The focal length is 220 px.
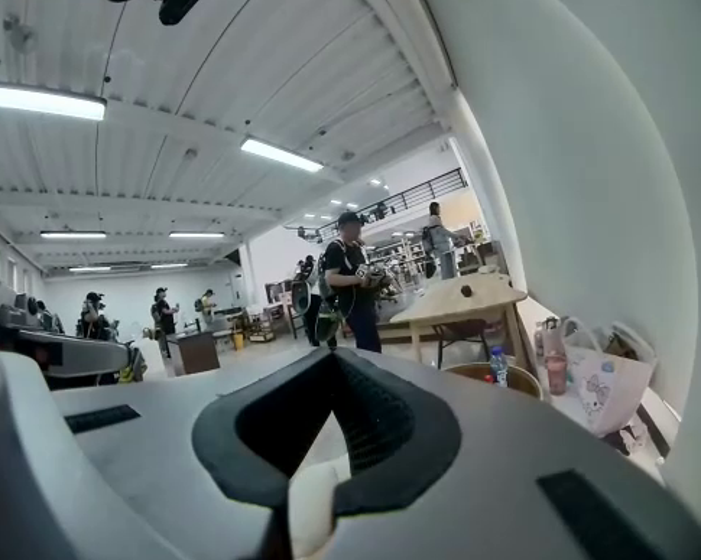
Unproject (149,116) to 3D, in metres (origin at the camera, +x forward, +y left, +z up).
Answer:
(1.120, 1.760, 1.367)

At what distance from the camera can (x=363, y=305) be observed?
1.75 meters

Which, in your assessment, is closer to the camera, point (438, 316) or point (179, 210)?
point (438, 316)

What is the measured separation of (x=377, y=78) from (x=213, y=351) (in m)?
3.73

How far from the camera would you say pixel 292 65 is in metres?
1.23

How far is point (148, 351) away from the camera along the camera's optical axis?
3.24 m

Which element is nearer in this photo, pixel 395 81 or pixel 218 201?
pixel 395 81

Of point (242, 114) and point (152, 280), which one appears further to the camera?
point (152, 280)

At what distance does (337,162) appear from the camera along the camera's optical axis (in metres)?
3.12

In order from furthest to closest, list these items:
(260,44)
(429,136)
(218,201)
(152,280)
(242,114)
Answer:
(152,280), (218,201), (429,136), (242,114), (260,44)

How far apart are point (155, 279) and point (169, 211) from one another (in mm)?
2681

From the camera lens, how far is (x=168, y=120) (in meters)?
1.27

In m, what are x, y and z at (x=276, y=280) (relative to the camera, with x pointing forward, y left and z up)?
(4.636, 1.599, -0.041)

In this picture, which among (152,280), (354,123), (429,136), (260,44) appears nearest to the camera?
(260,44)

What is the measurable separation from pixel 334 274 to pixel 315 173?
2.19 meters

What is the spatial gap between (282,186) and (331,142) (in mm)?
1319

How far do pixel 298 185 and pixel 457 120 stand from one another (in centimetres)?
276.6

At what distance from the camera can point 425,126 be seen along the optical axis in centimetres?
256.3

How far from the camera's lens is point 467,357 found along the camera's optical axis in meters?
1.96

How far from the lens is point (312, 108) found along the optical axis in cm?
182.0

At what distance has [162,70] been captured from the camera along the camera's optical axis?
0.81 meters

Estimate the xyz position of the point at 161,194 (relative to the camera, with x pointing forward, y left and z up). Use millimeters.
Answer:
(2429, 2834, 1190)

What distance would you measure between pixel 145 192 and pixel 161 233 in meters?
1.94
